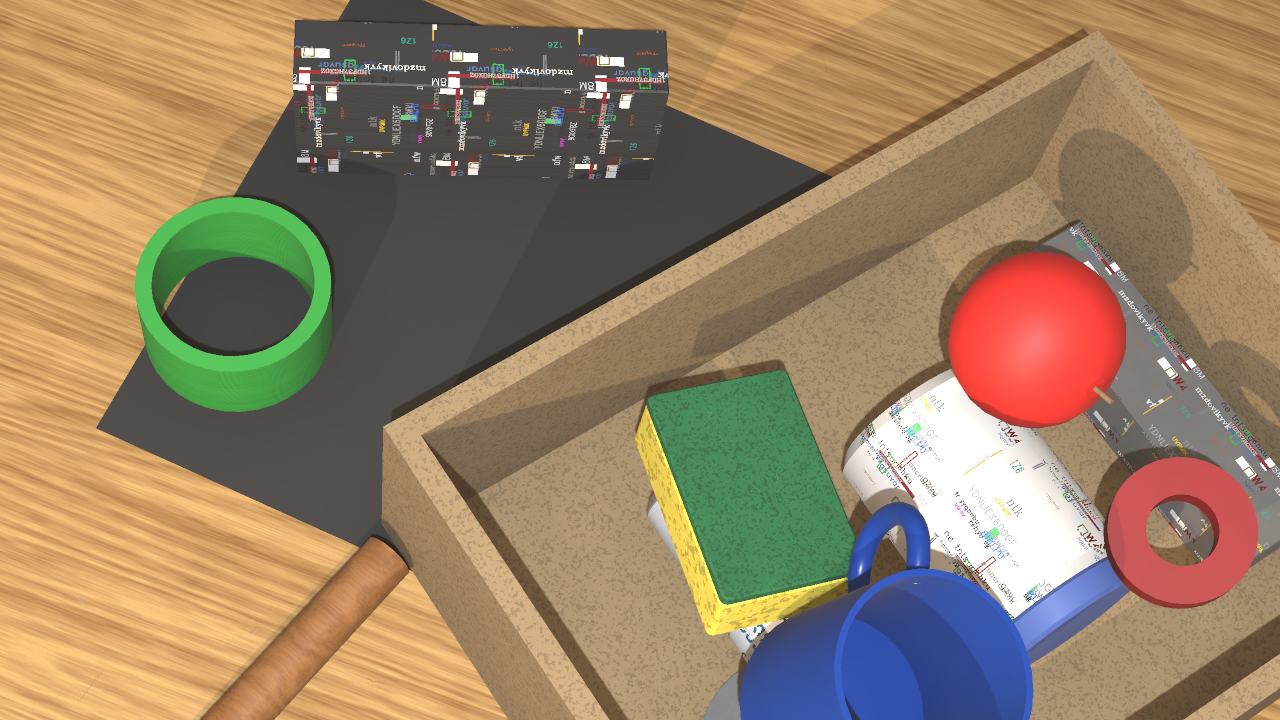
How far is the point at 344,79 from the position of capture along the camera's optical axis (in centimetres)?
110.7

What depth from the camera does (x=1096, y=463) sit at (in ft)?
3.809

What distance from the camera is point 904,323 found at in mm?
1182

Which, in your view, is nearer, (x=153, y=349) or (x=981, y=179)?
(x=153, y=349)

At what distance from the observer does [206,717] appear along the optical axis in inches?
41.07

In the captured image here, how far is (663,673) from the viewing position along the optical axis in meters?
1.093

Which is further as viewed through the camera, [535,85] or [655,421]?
[535,85]

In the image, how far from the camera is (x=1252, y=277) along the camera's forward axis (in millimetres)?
1095

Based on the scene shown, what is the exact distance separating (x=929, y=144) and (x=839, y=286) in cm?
12.0

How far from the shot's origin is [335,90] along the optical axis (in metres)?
1.112

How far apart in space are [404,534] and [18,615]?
18.1 cm

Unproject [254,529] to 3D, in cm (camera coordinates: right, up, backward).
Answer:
(-18.2, -8.0, -110.4)

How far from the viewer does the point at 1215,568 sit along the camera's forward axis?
3.380 ft

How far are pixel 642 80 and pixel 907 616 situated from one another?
29.6 centimetres

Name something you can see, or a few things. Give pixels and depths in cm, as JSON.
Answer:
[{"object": "box", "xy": [478, 100], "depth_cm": 112.4}]

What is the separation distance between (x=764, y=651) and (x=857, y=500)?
6.41 inches

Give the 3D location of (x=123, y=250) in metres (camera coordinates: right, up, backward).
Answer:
(-0.255, 0.054, -1.156)
